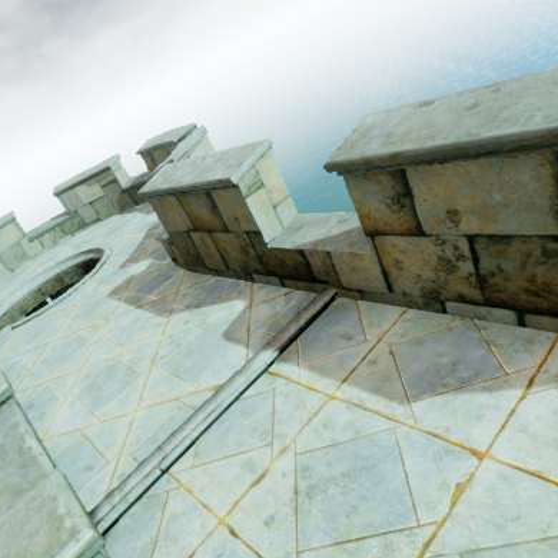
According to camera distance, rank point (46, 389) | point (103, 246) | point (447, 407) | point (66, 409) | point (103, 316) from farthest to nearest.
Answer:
point (103, 246) > point (103, 316) > point (46, 389) > point (66, 409) > point (447, 407)

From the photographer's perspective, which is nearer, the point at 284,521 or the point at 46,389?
the point at 284,521

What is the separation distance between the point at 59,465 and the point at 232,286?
2.93 metres

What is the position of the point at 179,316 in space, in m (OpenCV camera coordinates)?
(-1.33, 0.50, 5.90)

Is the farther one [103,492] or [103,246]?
[103,246]

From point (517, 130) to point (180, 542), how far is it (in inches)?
127

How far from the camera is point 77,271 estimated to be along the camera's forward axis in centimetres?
1162

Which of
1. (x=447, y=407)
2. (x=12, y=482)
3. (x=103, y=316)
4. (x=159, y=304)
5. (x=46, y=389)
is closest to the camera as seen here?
(x=447, y=407)

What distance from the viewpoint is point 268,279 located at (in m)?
5.57

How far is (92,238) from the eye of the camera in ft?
40.8

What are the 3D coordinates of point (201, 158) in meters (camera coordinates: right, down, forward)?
(-1.04, -1.56, 5.87)

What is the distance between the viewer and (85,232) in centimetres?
1362

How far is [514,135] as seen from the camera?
2.68m

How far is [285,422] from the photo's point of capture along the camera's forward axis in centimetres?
358

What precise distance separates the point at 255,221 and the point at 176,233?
2.01m

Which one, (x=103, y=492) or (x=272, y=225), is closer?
(x=103, y=492)

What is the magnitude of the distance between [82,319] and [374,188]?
563 cm

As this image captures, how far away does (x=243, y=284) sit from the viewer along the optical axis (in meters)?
5.95

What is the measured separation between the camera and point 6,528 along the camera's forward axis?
3.15 metres

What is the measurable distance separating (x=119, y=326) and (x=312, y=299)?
10.4 ft

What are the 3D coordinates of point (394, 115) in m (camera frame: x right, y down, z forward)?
(0.85, -1.24, 3.66)

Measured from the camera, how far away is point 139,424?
427cm

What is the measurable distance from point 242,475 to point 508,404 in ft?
5.93
